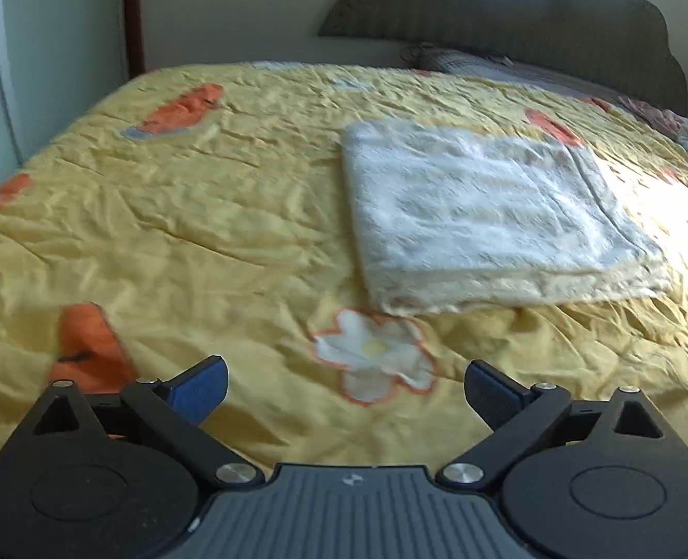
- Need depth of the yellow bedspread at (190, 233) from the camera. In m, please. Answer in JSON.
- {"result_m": 0.270}
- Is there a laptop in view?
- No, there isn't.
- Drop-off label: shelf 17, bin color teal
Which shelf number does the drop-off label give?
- Shelf 17
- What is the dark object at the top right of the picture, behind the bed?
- It looks like a dark headboard with a curved edge.
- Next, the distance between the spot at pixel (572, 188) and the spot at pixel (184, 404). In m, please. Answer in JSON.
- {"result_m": 0.387}
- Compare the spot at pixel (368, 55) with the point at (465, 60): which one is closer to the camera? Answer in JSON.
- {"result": "point at (465, 60)"}
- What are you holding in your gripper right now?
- Nothing, it's empty.
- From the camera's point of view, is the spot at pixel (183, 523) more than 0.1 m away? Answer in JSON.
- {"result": false}
